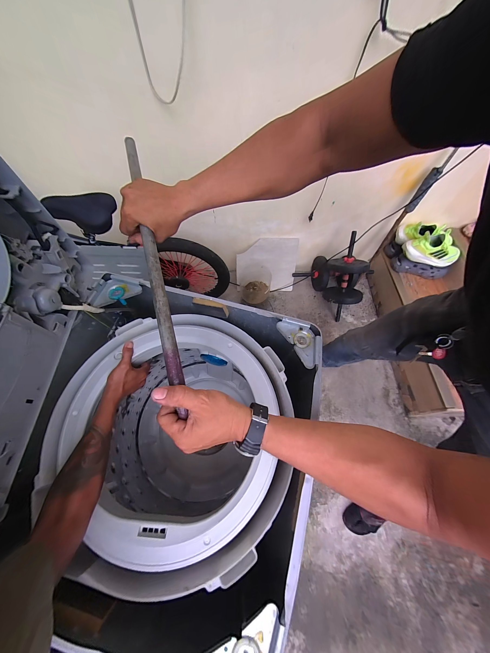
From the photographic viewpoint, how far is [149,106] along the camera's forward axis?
0.77m

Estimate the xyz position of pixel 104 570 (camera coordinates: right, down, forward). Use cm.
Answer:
(-22.1, 38.5, 34.0)

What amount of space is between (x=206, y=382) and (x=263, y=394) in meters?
0.48

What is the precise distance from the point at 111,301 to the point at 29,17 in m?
0.96

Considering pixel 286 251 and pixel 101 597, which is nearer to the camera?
pixel 101 597

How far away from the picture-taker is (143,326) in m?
0.51

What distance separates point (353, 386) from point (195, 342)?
1.01 m

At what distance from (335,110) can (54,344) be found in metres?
0.57

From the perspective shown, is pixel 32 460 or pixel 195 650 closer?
pixel 195 650

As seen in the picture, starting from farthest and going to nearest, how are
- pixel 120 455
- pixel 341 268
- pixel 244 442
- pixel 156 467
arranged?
pixel 341 268 → pixel 156 467 → pixel 120 455 → pixel 244 442

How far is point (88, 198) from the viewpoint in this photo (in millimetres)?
752

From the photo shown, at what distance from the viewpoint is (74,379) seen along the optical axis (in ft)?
1.52

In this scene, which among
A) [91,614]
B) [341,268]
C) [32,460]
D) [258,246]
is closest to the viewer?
[91,614]

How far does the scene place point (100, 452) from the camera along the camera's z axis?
0.38 meters

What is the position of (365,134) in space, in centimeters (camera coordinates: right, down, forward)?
(14.9, -23.9, 26.7)

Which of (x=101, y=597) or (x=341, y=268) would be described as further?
(x=341, y=268)

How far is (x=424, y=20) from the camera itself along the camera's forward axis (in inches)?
22.36

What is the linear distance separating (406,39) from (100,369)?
119.1cm

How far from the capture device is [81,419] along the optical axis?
1.422 ft

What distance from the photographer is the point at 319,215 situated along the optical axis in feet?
3.72

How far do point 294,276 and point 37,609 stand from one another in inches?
54.21

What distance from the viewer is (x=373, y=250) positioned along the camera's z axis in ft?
4.25

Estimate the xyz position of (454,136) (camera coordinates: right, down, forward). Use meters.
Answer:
(0.209, -0.189, 0.215)
